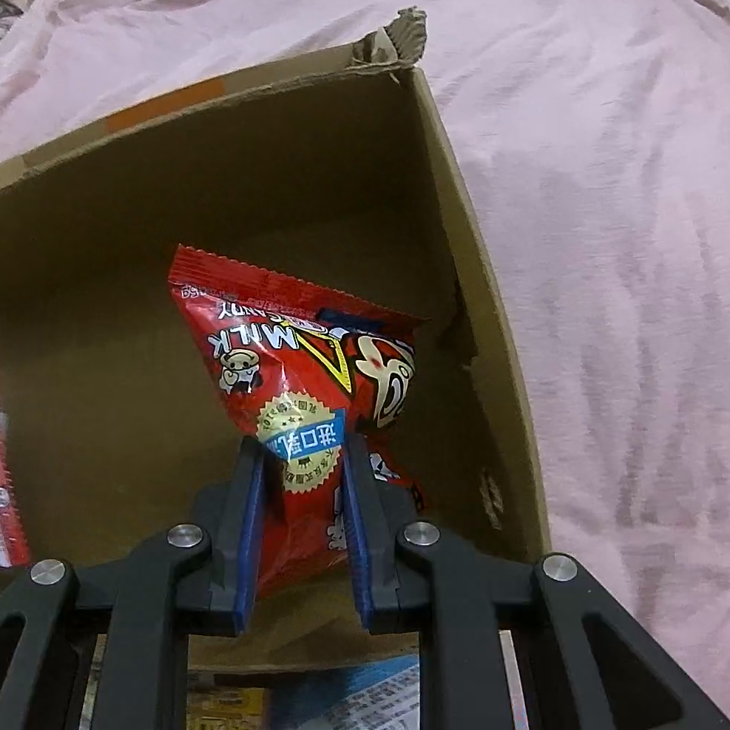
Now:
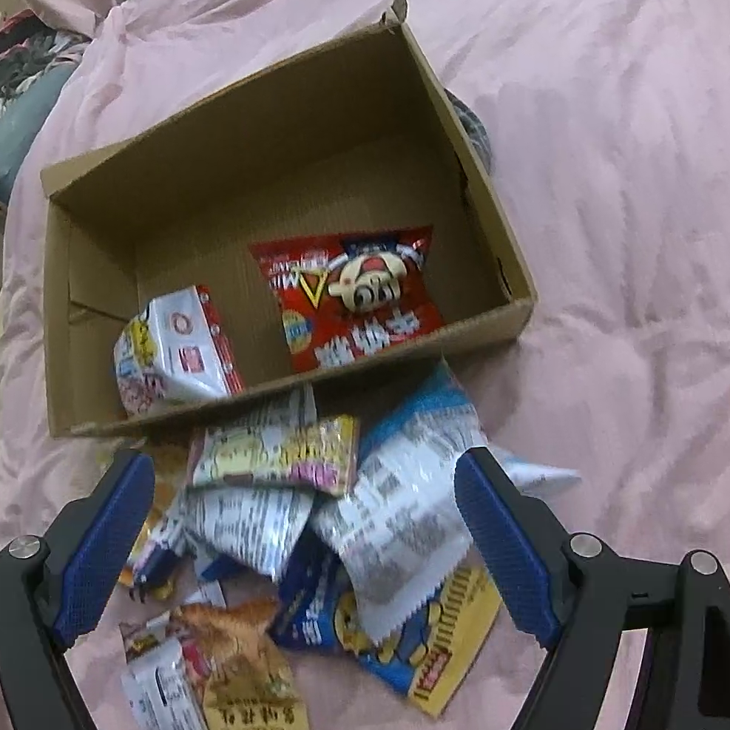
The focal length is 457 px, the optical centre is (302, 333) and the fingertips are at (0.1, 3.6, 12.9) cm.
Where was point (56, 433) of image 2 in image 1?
out of view
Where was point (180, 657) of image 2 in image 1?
out of view
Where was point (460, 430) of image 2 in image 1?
[405, 719]
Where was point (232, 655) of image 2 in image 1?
out of view
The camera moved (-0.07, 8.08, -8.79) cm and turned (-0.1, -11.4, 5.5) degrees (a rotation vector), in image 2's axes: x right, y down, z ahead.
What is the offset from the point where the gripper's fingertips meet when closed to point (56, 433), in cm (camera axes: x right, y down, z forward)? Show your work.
Same point in image 1: out of view, so can't triangulate
Depth by eye ~ 24.9 cm
Right of the camera ~ -15.3 cm
Down from the camera ~ 6.2 cm
Offset = (right, down, depth) - fingertips = (-15.3, 6.2, 24.9) - (0.1, 3.6, 12.9) = (-15.4, 2.6, 12.0) cm
Would closing now pinch that exact spot? no
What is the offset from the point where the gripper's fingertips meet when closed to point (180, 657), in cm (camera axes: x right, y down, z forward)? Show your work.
Same point in image 1: out of view, so can't triangulate
Depth by eye ~ 20.0 cm
Right of the camera ~ -6.8 cm
Down from the camera ~ 18.0 cm
Offset = (right, down, depth) - fingertips = (-6.8, 18.0, 20.0) - (0.1, 3.6, 12.9) = (-6.9, 14.4, 7.1) cm
Would closing now pinch that exact spot? no
